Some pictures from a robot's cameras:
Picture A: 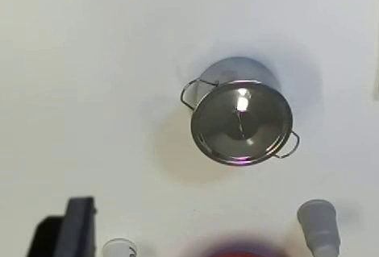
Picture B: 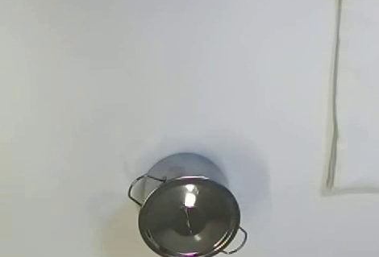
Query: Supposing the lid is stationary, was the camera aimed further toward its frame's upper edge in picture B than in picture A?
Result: Yes
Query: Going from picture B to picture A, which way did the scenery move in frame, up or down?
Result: Up
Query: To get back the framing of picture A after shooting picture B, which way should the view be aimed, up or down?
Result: Down
